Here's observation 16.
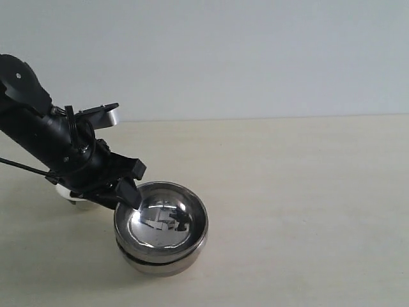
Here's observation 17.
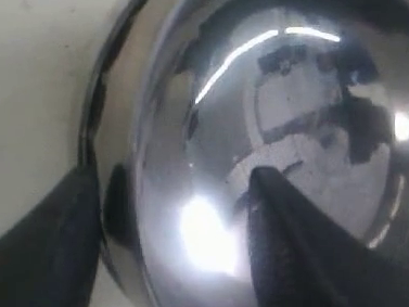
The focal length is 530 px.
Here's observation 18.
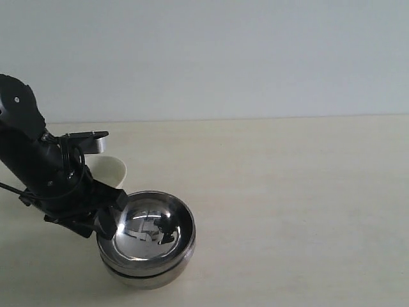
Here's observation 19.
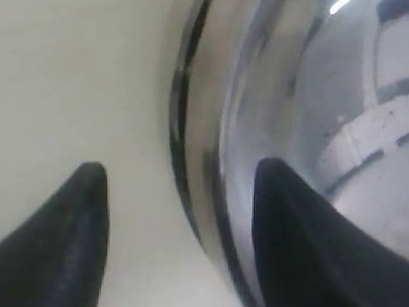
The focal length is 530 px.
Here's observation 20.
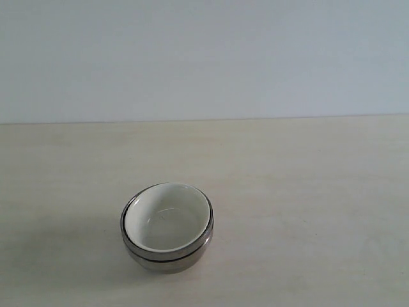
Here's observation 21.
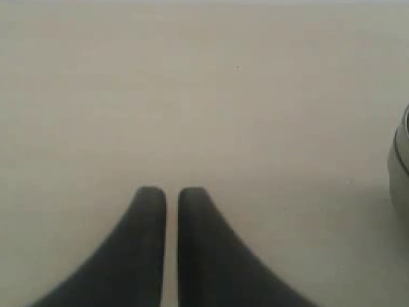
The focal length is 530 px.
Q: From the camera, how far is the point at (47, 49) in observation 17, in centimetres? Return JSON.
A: {"answer_cm": 20.1}
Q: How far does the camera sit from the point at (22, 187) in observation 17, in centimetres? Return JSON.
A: {"answer_cm": 20.5}
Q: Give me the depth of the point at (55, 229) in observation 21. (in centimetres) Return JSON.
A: {"answer_cm": 35.7}
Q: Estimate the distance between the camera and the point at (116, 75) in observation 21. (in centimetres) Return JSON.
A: {"answer_cm": 51.3}
